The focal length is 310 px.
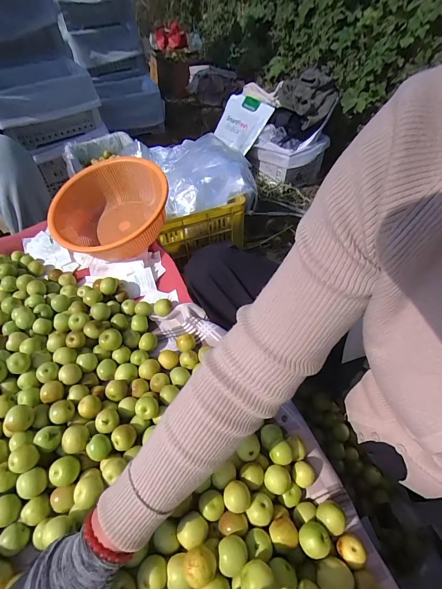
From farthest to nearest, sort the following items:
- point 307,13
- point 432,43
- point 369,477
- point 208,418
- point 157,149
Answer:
1. point 307,13
2. point 432,43
3. point 157,149
4. point 369,477
5. point 208,418

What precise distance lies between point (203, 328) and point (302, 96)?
1354 mm

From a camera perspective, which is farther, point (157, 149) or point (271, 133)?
point (271, 133)

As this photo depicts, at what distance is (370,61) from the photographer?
1.481 metres

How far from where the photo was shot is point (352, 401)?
0.420 meters

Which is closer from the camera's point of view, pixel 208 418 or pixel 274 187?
pixel 208 418

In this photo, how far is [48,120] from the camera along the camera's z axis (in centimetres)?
155.0

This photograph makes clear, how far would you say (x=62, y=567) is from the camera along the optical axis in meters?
0.292

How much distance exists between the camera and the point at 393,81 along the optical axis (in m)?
1.468

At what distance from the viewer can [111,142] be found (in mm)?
1571

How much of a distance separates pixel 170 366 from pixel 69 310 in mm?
220

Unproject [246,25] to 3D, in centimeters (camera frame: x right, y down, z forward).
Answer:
(14.9, -157.2, 180.4)

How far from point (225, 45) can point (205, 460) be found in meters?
2.479

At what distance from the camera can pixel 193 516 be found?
0.359m

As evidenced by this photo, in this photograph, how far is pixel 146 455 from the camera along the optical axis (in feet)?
0.985

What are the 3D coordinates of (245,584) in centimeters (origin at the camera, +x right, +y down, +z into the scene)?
(2.4, 28.1, 29.8)

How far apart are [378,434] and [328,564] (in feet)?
0.488

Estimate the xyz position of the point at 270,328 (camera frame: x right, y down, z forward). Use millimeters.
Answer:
(41, 28, 259)

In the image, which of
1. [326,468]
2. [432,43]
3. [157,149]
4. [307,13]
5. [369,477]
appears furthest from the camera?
[307,13]

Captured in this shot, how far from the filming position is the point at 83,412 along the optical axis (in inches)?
17.72

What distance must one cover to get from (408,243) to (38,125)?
1.883 m

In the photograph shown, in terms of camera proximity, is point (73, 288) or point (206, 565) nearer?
point (206, 565)

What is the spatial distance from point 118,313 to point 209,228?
21.62 inches
